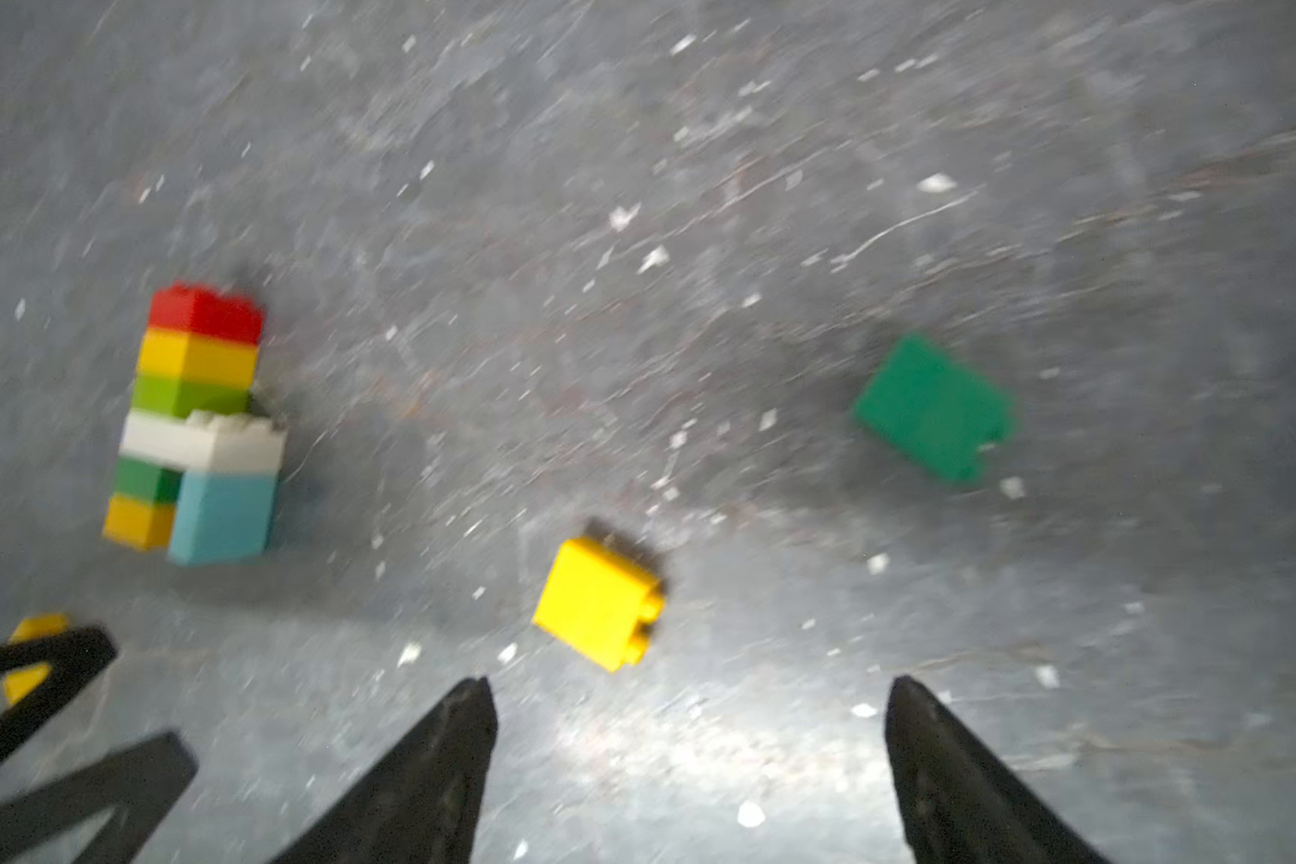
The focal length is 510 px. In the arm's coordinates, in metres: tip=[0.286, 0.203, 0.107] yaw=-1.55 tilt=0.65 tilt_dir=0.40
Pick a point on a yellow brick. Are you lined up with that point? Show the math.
Yellow brick: pixel (599, 605)
Going straight down, the gripper lands at: (770, 593)
Error right in the picture ≈ -0.063 m
Error up in the picture ≈ -0.006 m
Picture right, in the arm's axes = (cos(yaw), sin(yaw)) = (cos(-1.55), sin(-1.55)) = (0.021, -1.000)
Picture up, in the arm's axes = (-sin(yaw), cos(yaw)) = (1.000, 0.021)
Move = error right × picture right + error up × picture up = -0.063 × (0.021, -1.000) + (-0.006) × (1.000, 0.021) = (-0.007, 0.063) m
Target = tip + move = (0.286, 0.203) + (-0.007, 0.063) = (0.279, 0.266) m
Length of the move = √((-0.007)² + 0.063²) = 0.063 m
Lined up (within 0.02 m)? 0.063 ≥ 0.02, so no
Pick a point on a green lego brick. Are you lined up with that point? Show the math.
Green lego brick: pixel (935, 410)
Going straight down, the gripper lands at: (770, 593)
Error right in the picture ≈ 0.057 m
Error up in the picture ≈ 0.061 m
Picture right, in the arm's axes = (cos(yaw), sin(yaw)) = (cos(-1.55), sin(-1.55)) = (0.021, -1.000)
Picture up, in the arm's axes = (-sin(yaw), cos(yaw)) = (1.000, 0.021)
Move = error right × picture right + error up × picture up = 0.057 × (0.021, -1.000) + 0.061 × (1.000, 0.021) = (0.062, -0.056) m
Target = tip + move = (0.286, 0.203) + (0.062, -0.056) = (0.348, 0.147) m
Length of the move = √(0.062² + (-0.056)²) = 0.084 m
Lined up (within 0.02 m)? 0.084 ≥ 0.02, so no
